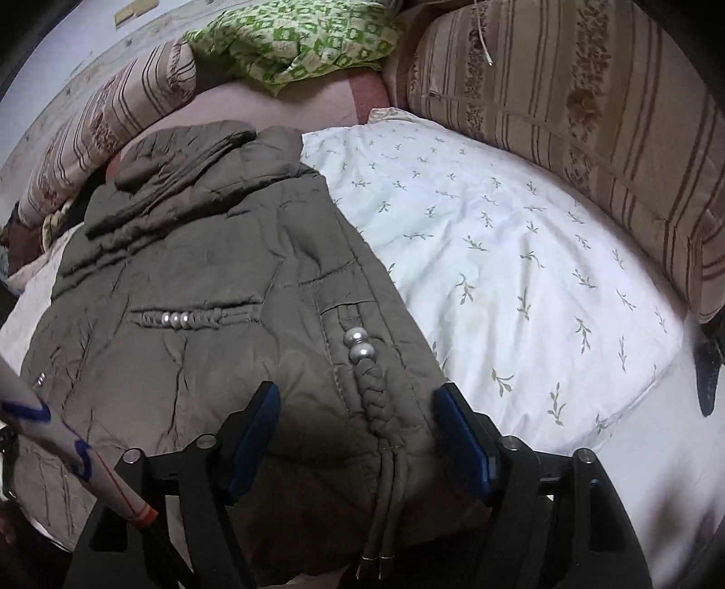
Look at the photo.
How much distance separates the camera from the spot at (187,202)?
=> 0.266 metres
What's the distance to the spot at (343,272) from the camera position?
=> 0.148 metres
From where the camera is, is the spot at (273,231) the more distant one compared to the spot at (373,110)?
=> no
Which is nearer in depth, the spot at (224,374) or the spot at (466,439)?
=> the spot at (466,439)
